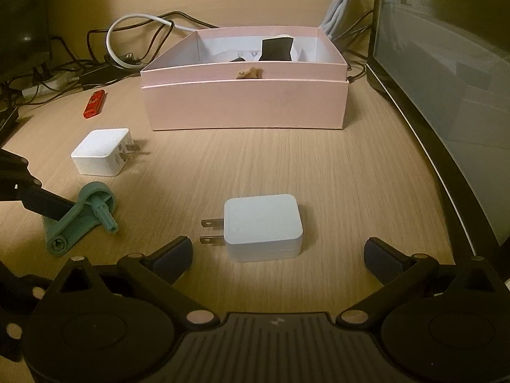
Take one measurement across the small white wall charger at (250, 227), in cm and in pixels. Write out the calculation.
Actual span ≈ 3.8 cm
Edge pixels: (248, 197), (253, 261)
Span in the image = √((253 - 248)² + (261 - 197)²) = 64 px
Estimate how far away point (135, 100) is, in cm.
32.4
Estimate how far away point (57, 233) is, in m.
0.133
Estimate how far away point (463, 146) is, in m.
0.145
